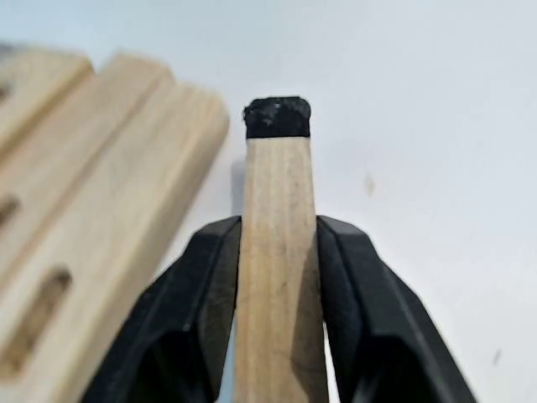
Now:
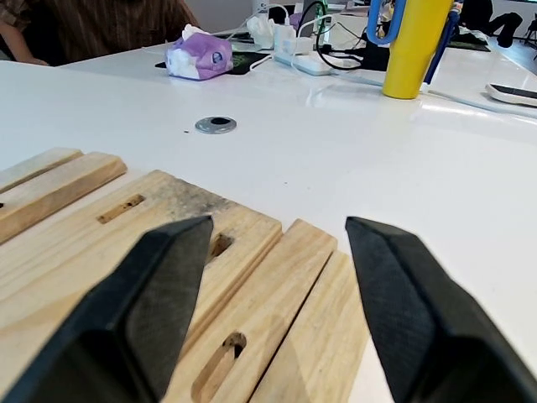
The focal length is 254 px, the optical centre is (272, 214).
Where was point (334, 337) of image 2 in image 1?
[137, 170]
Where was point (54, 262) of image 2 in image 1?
out of view
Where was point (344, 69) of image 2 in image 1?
out of view
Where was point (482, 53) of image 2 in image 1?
out of view
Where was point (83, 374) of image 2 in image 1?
on the gripper
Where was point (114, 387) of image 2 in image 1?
on the gripper
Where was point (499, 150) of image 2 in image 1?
out of view
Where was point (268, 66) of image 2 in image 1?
out of view
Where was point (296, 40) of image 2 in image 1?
out of view
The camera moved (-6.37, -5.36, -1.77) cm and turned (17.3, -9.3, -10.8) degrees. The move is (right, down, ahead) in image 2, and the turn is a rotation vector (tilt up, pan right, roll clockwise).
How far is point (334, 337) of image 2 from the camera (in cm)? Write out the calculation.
In image 1: (137, 170)
Lens distortion: small
With the camera's turn undone = (137, 170) rotated by (-17.3, 9.3, 10.8) degrees = (191, 229)
Parallax in x = 191 - 334 = -143 px
Pixels from centre = 191 - 272 = -81 px
Depth = (focal length * move right - pixels from centre * move ahead) / parallax = (254 * (-6.37) - (-81) * (-1.77)) / (-143) = (-1617.98 - 143.37) / (-143) = -1761.35 / (-143) = 12.3 cm
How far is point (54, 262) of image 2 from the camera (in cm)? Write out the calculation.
In image 1: out of view, so can't triangulate
Depth ≈ 15.3 cm
